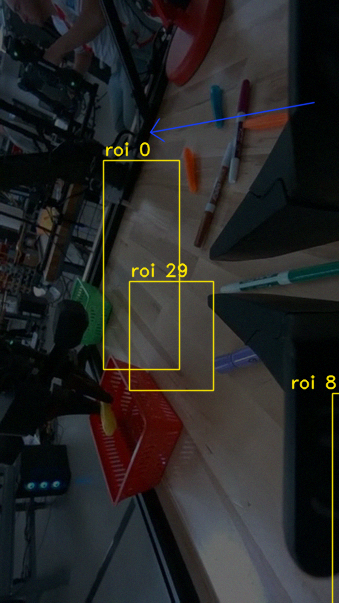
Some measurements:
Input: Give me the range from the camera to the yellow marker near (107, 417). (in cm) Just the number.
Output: 37.0
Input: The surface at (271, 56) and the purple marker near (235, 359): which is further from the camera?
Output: surface at (271, 56)
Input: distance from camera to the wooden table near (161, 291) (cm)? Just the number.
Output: 47.5
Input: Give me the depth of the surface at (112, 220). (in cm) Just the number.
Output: 75.4
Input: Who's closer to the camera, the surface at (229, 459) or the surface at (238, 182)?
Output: surface at (229, 459)
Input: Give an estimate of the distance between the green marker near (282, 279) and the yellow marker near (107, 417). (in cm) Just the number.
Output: 26.0
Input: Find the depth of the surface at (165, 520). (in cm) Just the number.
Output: 34.2
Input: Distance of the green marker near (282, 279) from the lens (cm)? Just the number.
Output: 26.2
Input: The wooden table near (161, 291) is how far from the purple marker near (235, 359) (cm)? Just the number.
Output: 21.8
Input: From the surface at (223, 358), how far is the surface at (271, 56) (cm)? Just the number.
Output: 36.5
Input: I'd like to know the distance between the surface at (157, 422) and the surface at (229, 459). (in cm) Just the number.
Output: 8.5
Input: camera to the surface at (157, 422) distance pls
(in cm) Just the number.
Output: 33.0
